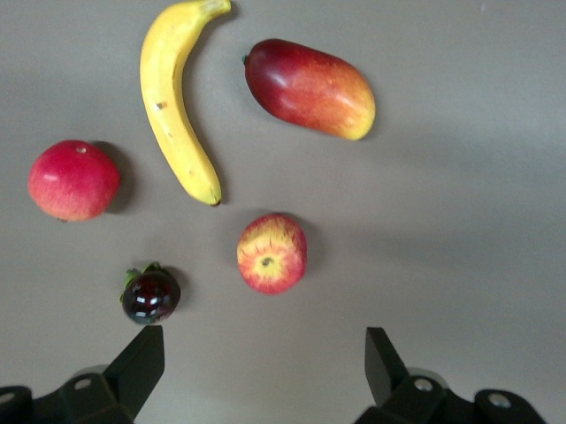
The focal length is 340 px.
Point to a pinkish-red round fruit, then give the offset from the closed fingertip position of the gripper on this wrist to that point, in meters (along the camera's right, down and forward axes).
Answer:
[74, 179], offset (-0.183, -0.095, 0.146)

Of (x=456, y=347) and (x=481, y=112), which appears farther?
(x=456, y=347)

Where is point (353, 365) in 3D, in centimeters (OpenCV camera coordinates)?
(8.2, 18.2, 41.4)

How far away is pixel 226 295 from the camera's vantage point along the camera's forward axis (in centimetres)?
40.4

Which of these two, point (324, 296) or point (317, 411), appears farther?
point (317, 411)

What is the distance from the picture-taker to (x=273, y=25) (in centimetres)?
31.5

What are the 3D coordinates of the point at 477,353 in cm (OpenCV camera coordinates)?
(22.0, 15.9, 39.1)

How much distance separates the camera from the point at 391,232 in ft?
1.184

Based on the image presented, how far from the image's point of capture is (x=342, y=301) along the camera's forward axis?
390 millimetres

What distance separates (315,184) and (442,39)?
17.4 centimetres

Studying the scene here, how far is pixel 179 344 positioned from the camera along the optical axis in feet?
1.419

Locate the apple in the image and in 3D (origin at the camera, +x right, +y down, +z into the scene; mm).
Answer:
[271,254], at (-13, 36, 313)

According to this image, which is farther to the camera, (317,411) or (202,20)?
(317,411)

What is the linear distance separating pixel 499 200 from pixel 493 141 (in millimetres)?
59

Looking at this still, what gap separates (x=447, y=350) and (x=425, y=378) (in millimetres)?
337

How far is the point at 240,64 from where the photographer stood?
1.078 feet

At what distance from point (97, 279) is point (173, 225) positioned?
0.127m

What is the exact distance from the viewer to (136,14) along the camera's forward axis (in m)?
0.325

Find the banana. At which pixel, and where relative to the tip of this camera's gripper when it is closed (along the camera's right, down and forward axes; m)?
[168,84], offset (-0.096, -0.181, 0.144)

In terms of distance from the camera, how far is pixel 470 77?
31.0 cm
